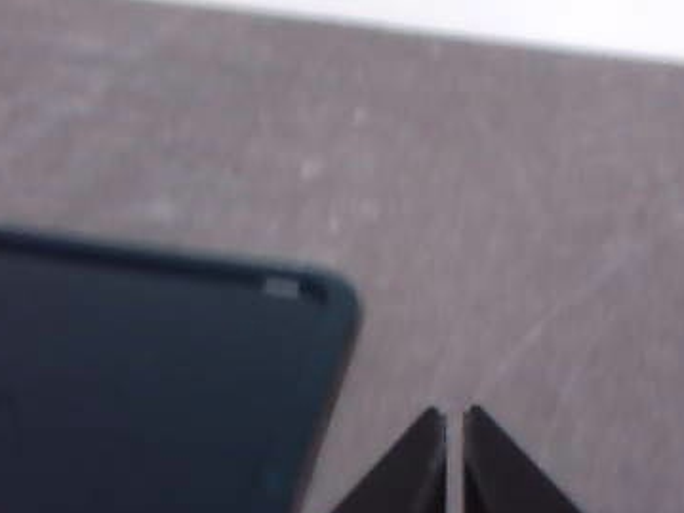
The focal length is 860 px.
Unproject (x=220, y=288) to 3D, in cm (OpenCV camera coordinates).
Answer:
(-5.2, 1.4, 38.0)

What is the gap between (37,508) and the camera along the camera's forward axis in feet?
0.922

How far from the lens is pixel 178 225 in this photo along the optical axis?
0.429 m

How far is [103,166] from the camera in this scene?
1.564 ft

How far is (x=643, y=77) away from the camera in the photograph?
655 mm

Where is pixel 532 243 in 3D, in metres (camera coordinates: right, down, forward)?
(0.097, -0.007, 0.432)

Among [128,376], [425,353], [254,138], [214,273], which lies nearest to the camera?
[128,376]

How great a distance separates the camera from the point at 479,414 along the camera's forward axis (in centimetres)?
11.5

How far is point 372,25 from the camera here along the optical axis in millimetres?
719

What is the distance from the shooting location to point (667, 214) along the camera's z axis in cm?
46.4

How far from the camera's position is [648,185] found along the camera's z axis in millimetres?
494

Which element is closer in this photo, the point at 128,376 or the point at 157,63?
the point at 128,376

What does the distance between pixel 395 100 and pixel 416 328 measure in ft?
0.840

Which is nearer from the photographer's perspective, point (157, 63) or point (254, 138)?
point (254, 138)

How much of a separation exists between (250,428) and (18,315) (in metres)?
0.113

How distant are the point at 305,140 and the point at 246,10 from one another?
0.831 ft

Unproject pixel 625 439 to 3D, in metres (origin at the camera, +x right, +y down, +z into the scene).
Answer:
(0.106, 0.069, 0.315)

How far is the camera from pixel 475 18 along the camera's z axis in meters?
0.702

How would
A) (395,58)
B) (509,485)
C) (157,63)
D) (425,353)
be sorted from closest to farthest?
(509,485) → (425,353) → (157,63) → (395,58)

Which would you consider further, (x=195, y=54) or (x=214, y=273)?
(x=195, y=54)

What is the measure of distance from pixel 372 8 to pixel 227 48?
0.138 metres

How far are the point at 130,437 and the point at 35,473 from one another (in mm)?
30

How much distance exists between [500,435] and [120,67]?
547 millimetres
